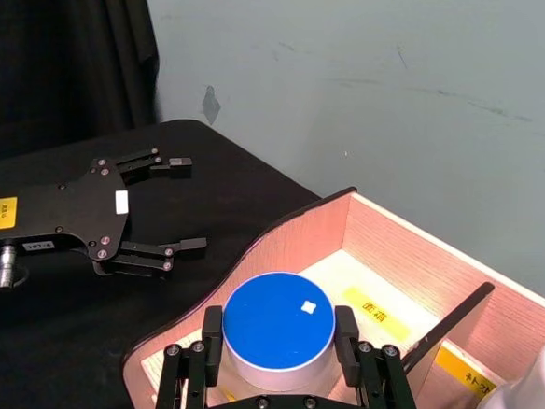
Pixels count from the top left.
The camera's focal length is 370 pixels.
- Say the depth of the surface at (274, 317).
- Roughly 15.2 cm.
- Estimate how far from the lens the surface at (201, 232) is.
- Roughly 45.5 cm.
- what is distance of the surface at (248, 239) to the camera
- Roughly 44.6 cm.
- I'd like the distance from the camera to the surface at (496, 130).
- Roughly 31.9 cm.
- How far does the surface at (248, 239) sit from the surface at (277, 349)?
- Roughly 30.5 cm.
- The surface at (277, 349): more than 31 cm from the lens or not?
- No.
